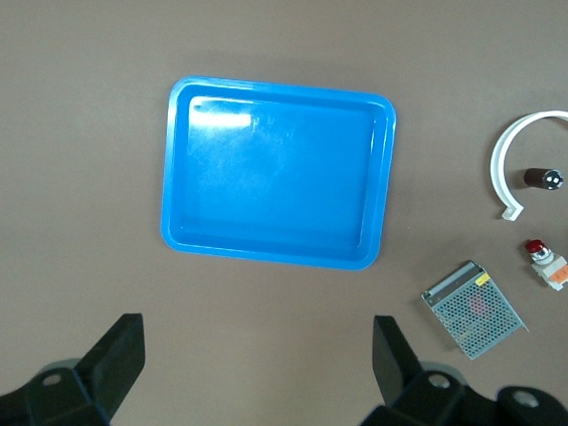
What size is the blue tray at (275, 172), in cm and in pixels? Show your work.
Actual size ≈ 33.3 cm
Edge pixels: (165, 162), (387, 184)
Apparent size = √((387 - 165)² + (184 - 162)²) = 223 px
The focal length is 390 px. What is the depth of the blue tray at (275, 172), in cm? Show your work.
Depth = focal length × actual size / apparent size = 390 × 33.3 / 223 = 58.2 cm
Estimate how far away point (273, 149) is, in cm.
60.2
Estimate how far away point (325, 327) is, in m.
0.635
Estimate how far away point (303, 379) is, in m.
0.646
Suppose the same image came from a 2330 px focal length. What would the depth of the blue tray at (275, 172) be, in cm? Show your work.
Depth = focal length × actual size / apparent size = 2330 × 33.3 / 223 = 347.9 cm
